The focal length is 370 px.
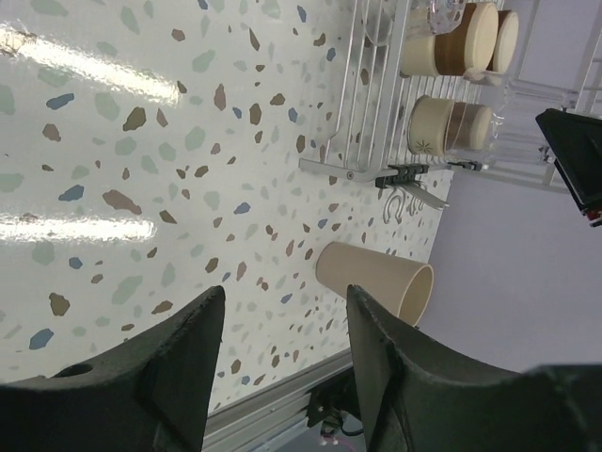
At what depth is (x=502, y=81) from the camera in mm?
320

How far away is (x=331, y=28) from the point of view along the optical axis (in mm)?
376

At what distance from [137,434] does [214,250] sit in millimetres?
284

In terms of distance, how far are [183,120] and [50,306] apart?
16.3 cm

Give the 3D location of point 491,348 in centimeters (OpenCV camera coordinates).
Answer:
(38.8, 25.2, 76.4)

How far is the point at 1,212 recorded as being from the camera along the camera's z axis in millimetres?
214

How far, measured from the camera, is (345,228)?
0.507 meters

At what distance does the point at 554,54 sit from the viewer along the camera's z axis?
705mm

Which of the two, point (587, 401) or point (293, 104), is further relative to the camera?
point (293, 104)

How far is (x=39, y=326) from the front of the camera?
0.247 meters

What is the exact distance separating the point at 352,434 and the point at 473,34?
66.3 cm

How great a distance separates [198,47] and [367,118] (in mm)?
252

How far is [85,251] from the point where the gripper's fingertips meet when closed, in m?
0.184

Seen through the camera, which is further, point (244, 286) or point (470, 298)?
point (470, 298)

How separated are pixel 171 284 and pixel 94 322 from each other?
65 millimetres

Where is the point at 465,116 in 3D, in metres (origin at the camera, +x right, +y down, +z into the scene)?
(0.185, -0.131, 0.425)

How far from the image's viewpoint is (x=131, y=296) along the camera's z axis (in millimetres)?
293

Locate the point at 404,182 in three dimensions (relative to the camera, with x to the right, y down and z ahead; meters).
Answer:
(0.126, -0.060, 0.473)

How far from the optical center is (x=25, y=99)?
0.208 m

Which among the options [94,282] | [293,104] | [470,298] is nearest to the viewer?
[94,282]

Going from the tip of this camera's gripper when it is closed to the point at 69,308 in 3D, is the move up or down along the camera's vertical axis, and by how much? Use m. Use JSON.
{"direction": "down", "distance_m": 0.032}

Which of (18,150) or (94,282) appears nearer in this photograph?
(18,150)

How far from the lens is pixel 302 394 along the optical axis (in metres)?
0.545

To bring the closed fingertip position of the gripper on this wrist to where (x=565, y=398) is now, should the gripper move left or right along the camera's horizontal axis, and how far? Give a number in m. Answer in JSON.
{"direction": "right", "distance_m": 0.031}

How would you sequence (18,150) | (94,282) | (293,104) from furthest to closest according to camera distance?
(293,104), (94,282), (18,150)

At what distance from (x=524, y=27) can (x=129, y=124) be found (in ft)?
2.677

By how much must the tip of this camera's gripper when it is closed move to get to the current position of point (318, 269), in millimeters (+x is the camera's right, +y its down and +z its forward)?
(23, 29, 330)
